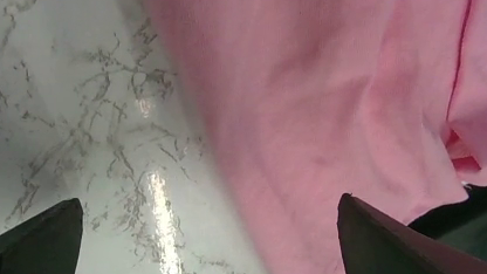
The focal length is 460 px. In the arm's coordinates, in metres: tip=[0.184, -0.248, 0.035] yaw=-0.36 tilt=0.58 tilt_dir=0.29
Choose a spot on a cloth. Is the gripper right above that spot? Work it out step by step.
Cloth: at (368, 28)
Going straight down, the gripper lands at: (173, 168)
Error right in the picture ≈ 0.081 m
Error up in the picture ≈ 0.042 m
Picture right, in the arm's axes = (cos(yaw), sin(yaw)) = (cos(-0.36), sin(-0.36)) = (0.936, -0.352)
Picture up, in the arm's axes = (-sin(yaw), cos(yaw)) = (0.352, 0.936)
Move = error right · picture right + error up · picture up = 0.081 · (0.936, -0.352) + 0.042 · (0.352, 0.936) = (0.091, 0.011) m
Target = tip + move = (0.184, -0.248) + (0.091, 0.011) = (0.275, -0.237) m
Distance to move = √(0.091² + 0.011²) = 0.092 m
Lined up (within 0.02 m)? 0.092 ≥ 0.02, so no
